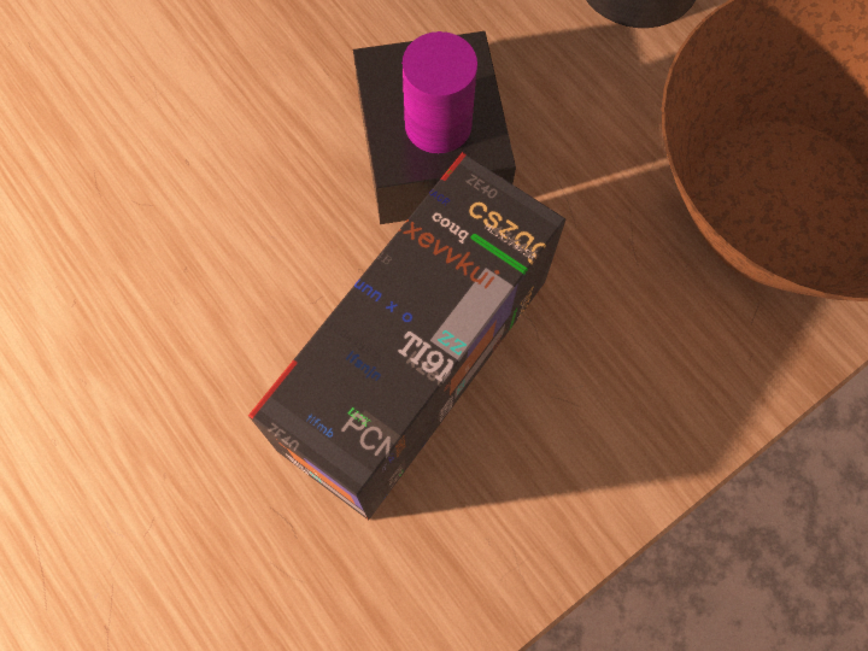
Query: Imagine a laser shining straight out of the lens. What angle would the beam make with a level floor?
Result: 71 deg
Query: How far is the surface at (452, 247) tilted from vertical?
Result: 90 deg
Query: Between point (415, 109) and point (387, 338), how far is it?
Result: 103 millimetres
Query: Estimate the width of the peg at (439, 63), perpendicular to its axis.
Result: 31 millimetres
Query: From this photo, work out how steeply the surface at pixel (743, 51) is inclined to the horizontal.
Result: 65 deg
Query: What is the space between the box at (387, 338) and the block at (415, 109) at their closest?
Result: 6 millimetres
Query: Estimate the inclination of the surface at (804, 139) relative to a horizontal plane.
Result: 0 deg
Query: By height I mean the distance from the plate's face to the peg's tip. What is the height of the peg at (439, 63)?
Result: 47 millimetres
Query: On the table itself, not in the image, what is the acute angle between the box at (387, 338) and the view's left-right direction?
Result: 54 deg
